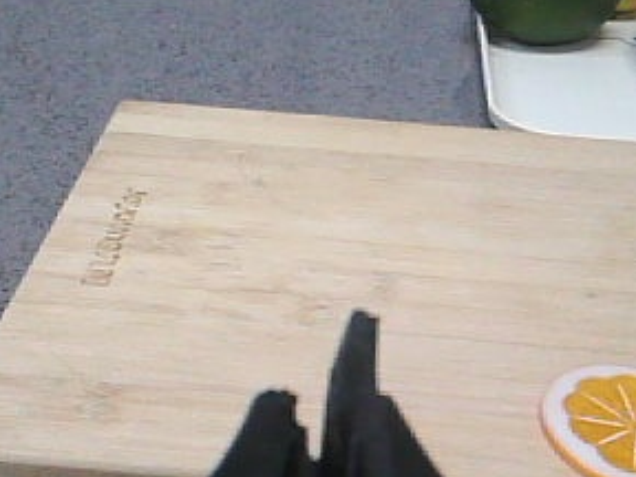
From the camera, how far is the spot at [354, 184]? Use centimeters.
45.8

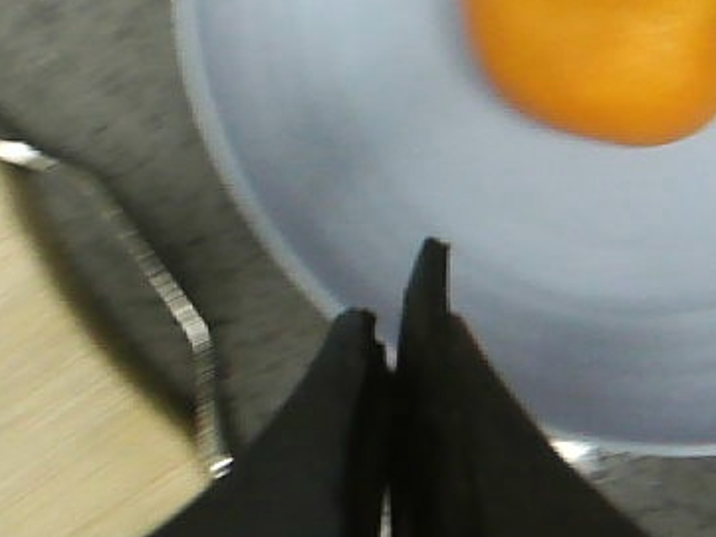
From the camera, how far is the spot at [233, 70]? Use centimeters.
24.9

